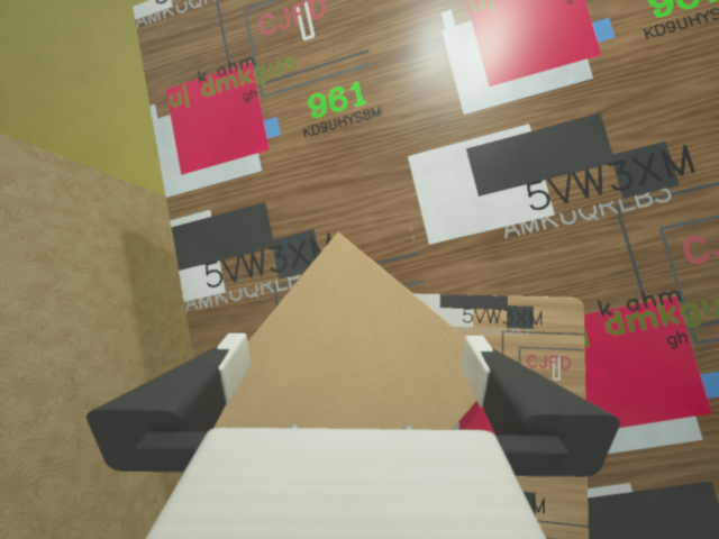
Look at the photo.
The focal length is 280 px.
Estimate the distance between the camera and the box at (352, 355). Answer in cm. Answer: About 23.5 centimetres from the camera.
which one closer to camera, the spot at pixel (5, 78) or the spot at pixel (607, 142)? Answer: the spot at pixel (607, 142)
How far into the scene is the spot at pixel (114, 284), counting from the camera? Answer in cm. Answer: I'd say 59.8 centimetres.
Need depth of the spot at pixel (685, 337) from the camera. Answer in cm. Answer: Looks like 24.0 centimetres.
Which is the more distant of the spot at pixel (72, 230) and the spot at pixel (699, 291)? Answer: The spot at pixel (72, 230) sits farther back.
